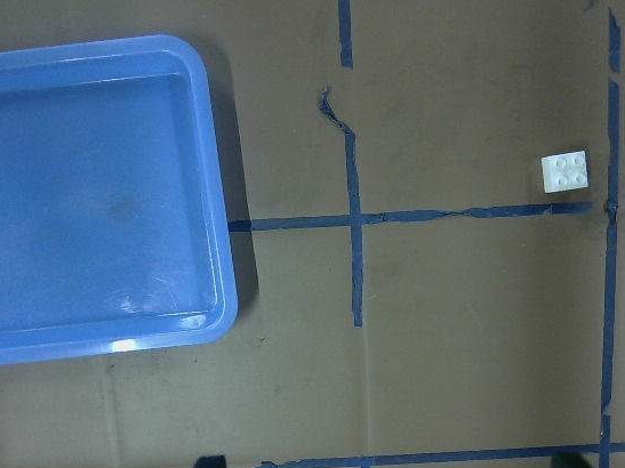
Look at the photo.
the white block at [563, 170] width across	0.036 m.
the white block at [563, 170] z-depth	0.463 m.
